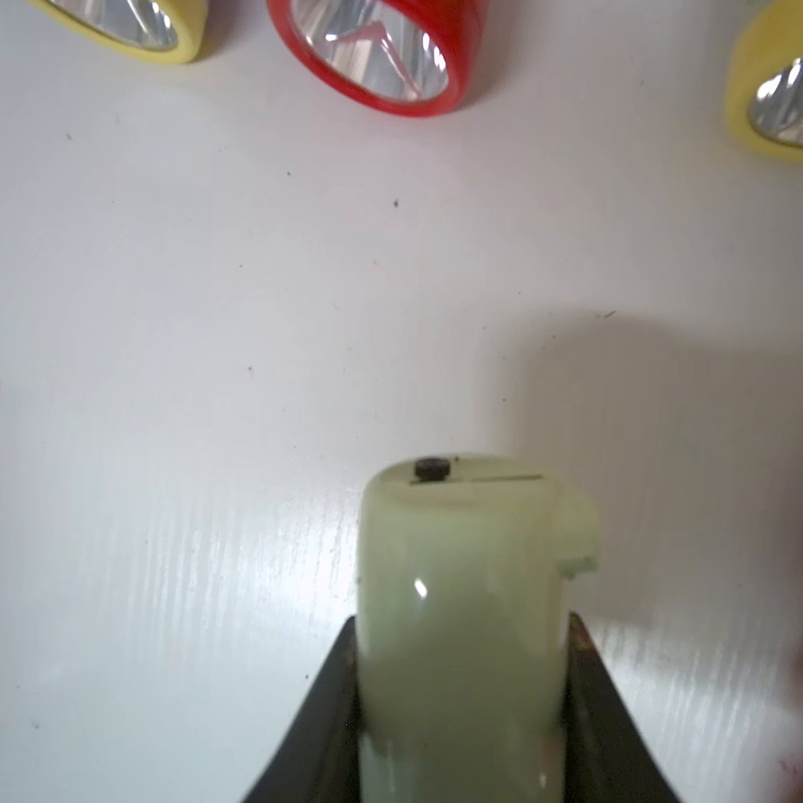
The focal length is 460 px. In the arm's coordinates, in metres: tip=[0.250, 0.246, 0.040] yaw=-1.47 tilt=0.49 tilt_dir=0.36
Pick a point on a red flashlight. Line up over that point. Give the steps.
Red flashlight: at (389, 46)
Where the gripper would land: (478, 586)
Offset right in the image: about -0.021 m
Offset up in the image: about 0.129 m
Image right, in the arm's axes = (cos(yaw), sin(yaw)) = (cos(-1.47), sin(-1.47)) = (0.101, -0.995)
Image up, in the arm's axes = (-sin(yaw), cos(yaw)) = (0.995, 0.101)
Move = offset right * image right + offset up * image up = -0.021 * (0.101, -0.995) + 0.129 * (0.995, 0.101) = (0.126, 0.034) m
Target = tip + move = (0.250, 0.246) + (0.126, 0.034) = (0.376, 0.280) m
Distance to move = sqrt(0.126^2 + 0.034^2) = 0.131 m
Already lined up (within 0.02 m)? 0.131 >= 0.02, so no
